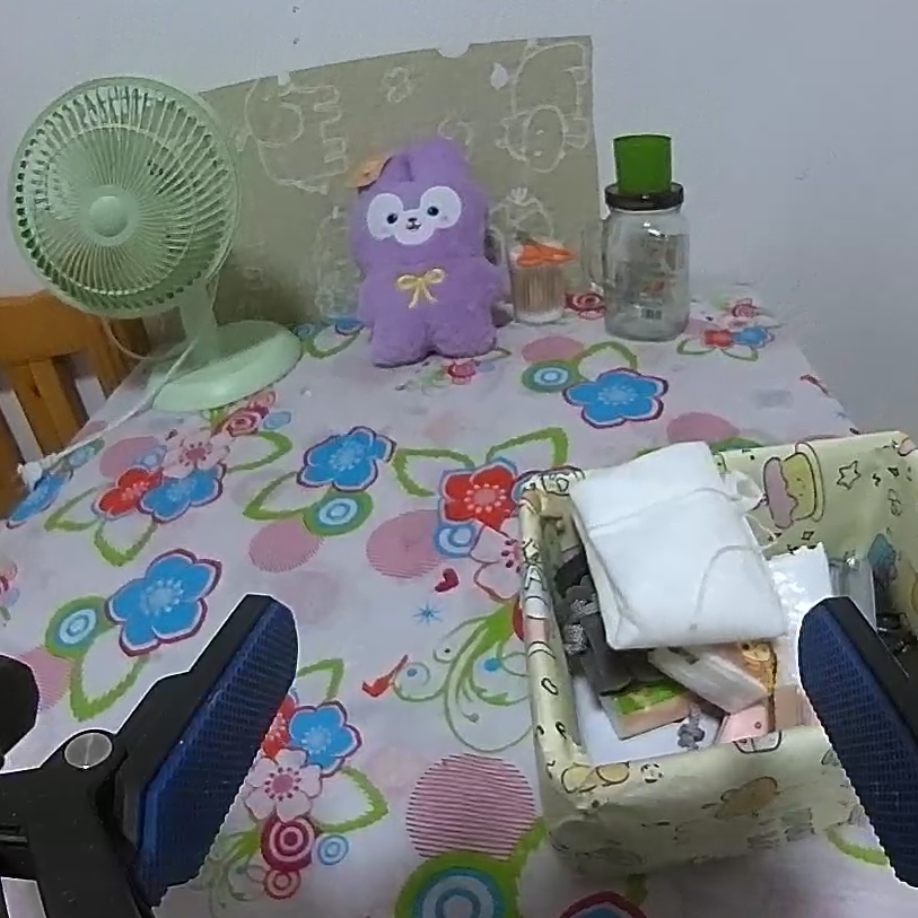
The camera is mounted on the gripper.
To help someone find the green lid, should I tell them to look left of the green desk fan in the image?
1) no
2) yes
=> 1)
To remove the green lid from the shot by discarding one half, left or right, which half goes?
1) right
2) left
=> 1)
